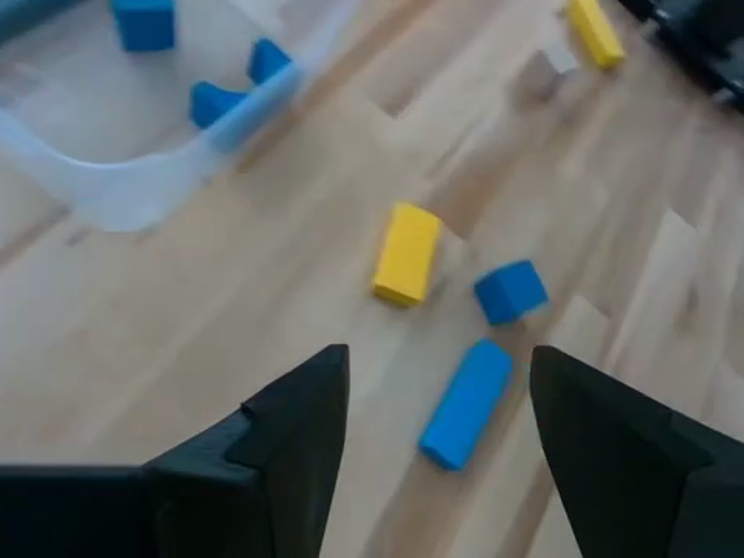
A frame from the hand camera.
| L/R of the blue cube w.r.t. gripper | right |
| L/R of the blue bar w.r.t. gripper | right |
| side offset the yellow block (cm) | left by 0.9 |
